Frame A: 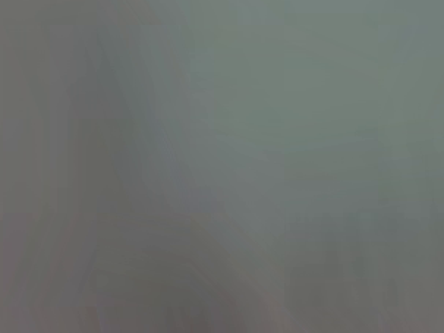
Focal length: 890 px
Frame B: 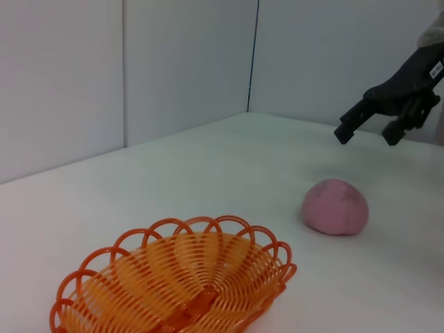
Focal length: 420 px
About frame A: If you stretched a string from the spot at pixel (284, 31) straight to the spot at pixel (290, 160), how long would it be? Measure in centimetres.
about 5.2 cm
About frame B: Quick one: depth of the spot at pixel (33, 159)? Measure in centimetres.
about 51.3 cm
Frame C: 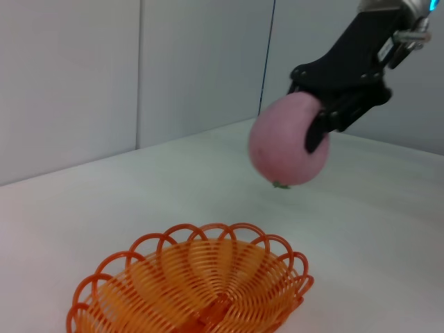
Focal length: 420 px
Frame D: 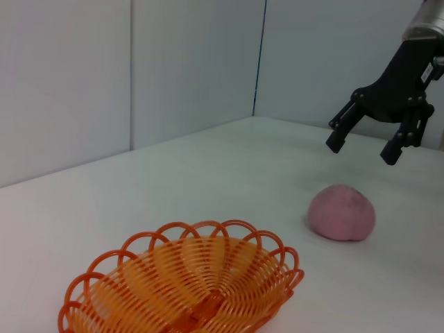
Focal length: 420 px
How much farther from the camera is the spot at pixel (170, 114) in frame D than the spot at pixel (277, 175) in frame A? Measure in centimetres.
38.1 cm
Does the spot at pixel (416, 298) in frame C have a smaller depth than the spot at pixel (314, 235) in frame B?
yes
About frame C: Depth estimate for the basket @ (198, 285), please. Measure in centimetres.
about 31.4 cm
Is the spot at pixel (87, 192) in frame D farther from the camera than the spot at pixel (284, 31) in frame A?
yes
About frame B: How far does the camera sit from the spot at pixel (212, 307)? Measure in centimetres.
about 29.6 cm
